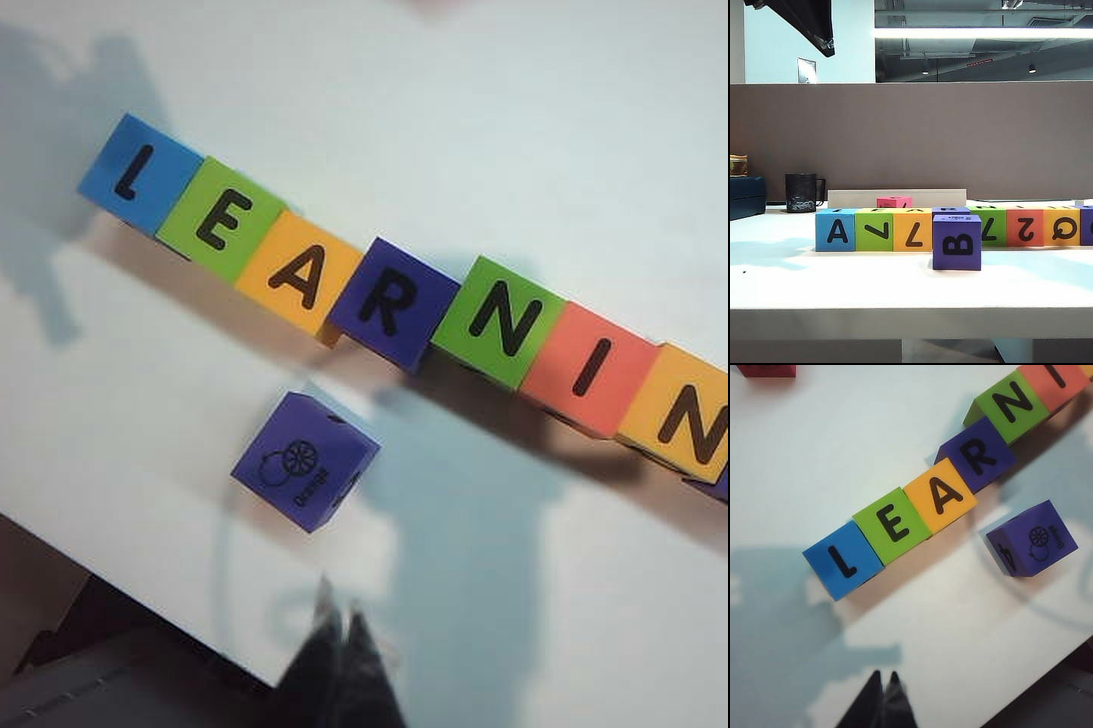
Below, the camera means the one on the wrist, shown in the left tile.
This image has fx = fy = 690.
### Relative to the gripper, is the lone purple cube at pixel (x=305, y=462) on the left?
Yep.

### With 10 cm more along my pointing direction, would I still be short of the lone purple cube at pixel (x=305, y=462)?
Yep.

